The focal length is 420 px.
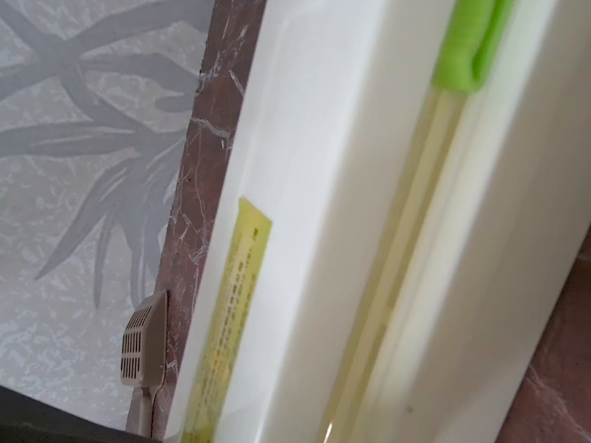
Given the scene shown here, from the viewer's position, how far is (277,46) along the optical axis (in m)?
0.111

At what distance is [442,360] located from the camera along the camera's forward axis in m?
0.097

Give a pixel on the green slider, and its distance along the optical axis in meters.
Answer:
(476, 30), 0.084 meters

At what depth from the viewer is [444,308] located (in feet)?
0.292

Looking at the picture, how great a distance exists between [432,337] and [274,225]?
0.042 metres

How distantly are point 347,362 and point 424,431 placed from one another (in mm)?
33

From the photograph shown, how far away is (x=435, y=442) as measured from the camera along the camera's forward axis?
0.112 metres

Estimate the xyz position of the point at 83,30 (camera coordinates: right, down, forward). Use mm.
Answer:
(-212, -177, 465)

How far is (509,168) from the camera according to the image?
8.7cm

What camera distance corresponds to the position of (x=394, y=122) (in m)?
0.077

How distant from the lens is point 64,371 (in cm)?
53.8

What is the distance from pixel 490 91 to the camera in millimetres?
85

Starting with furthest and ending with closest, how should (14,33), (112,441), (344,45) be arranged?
1. (14,33)
2. (112,441)
3. (344,45)

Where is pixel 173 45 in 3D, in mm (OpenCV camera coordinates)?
(-134, -182, 508)

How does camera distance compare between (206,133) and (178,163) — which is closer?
(206,133)

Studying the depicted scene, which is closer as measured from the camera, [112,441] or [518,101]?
[518,101]

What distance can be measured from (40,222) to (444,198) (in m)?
0.505

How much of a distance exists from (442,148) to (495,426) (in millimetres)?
103
